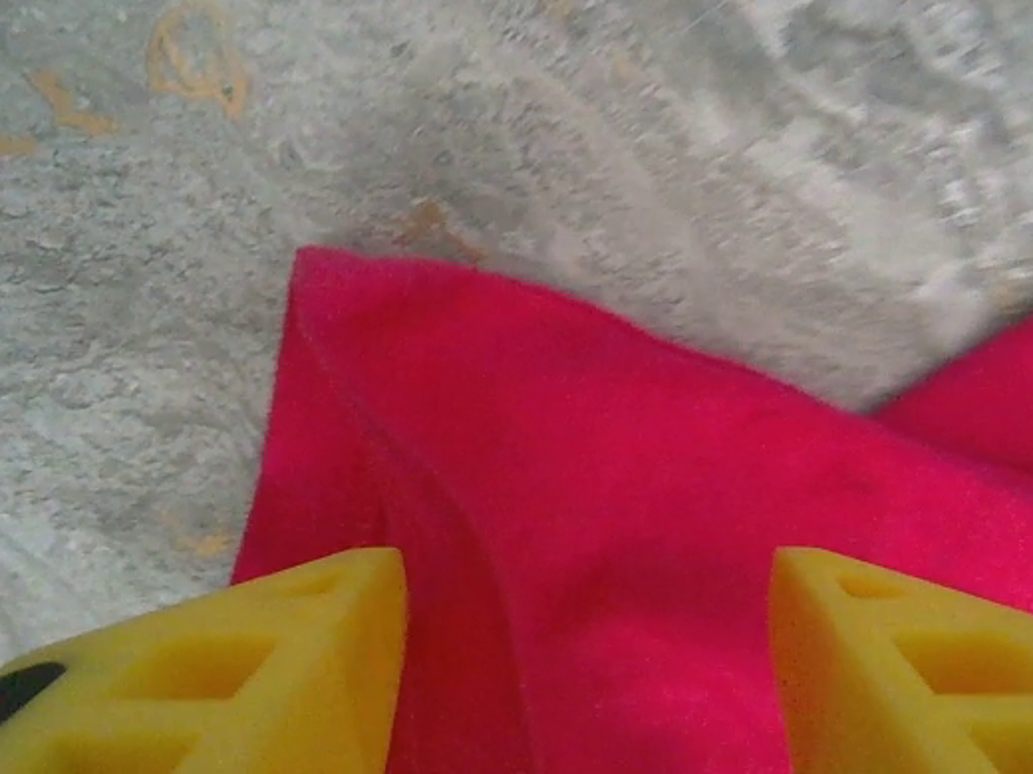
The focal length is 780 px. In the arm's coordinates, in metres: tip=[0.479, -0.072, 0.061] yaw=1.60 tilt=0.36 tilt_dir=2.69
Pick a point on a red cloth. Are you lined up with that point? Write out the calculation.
Red cloth: at (587, 485)
Where the gripper would land: (552, 494)
Error right in the picture ≈ 0.005 m
Error up in the picture ≈ 0.002 m
Picture right, in the arm's axes = (cos(yaw), sin(yaw)) = (cos(1.60), sin(1.60)) = (-0.029, 1.000)
Picture up, in the arm's axes = (-sin(yaw), cos(yaw)) = (-1.000, -0.029)
Move = error right · picture right + error up · picture up = 0.005 · (-0.029, 1.000) + 0.002 · (-1.000, -0.029) = (-0.002, 0.005) m
Target = tip + move = (0.479, -0.072) + (-0.002, 0.005) = (0.477, -0.067) m
Length of the move = √((-0.002)² + 0.005²) = 0.005 m
Lined up (within 0.02 m)? 0.005 < 0.02, so yes
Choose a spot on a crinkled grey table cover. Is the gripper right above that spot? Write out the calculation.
Crinkled grey table cover: at (815, 94)
Where the gripper would land: (552, 494)
Error right in the picture ≈ 0.045 m
Error up in the picture ≈ 0.064 m
Picture right, in the arm's axes = (cos(yaw), sin(yaw)) = (cos(1.60), sin(1.60)) = (-0.029, 1.000)
Picture up, in the arm's axes = (-sin(yaw), cos(yaw)) = (-1.000, -0.029)
Move = error right · picture right + error up · picture up = 0.045 · (-0.029, 1.000) + 0.064 · (-1.000, -0.029) = (-0.065, 0.043) m
Target = tip + move = (0.479, -0.072) + (-0.065, 0.043) = (0.414, -0.029) m
Length of the move = √((-0.065)² + 0.043²) = 0.078 m
Lined up (within 0.02 m)? 0.078 ≥ 0.02, so no
